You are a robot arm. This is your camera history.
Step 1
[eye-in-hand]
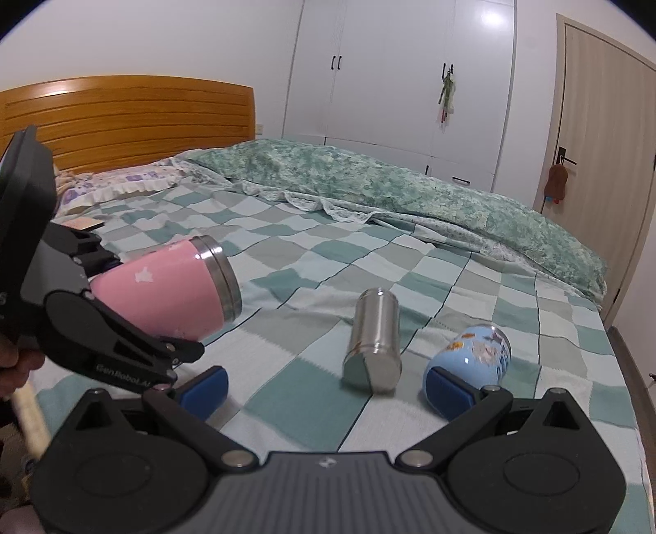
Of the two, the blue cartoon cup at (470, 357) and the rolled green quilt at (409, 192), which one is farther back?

the rolled green quilt

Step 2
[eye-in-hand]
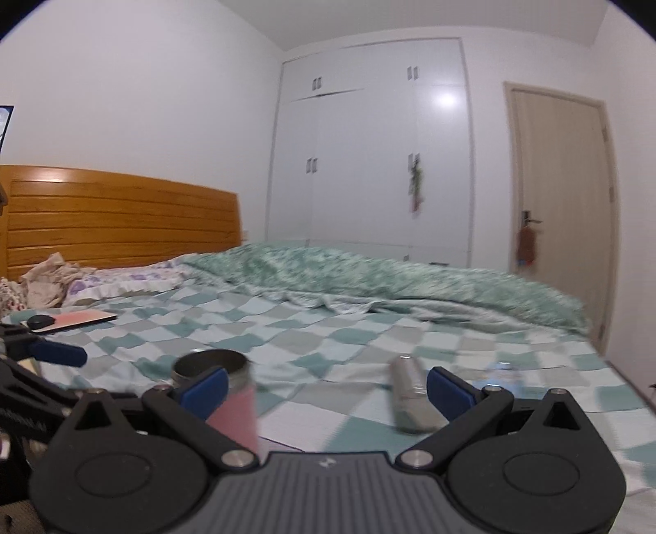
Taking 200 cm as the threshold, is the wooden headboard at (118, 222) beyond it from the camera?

no

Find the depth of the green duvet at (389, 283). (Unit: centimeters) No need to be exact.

104 cm

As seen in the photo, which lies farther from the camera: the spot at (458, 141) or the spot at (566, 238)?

the spot at (458, 141)

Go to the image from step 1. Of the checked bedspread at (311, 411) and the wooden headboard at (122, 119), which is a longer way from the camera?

the wooden headboard

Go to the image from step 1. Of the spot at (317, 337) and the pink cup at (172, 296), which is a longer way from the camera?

the spot at (317, 337)

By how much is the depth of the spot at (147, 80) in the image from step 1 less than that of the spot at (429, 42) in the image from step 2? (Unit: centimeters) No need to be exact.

68 cm

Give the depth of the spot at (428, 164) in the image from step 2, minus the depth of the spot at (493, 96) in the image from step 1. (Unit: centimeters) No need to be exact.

56 cm

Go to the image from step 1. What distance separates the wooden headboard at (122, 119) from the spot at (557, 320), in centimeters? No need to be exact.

183 cm

